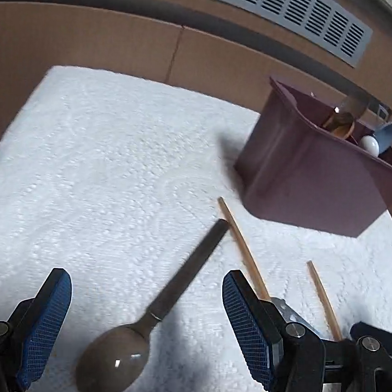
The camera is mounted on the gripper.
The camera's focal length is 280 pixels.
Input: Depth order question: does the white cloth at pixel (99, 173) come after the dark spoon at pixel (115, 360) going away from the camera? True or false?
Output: True
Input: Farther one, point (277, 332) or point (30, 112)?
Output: point (30, 112)
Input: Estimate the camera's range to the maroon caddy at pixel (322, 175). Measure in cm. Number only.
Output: 21.9
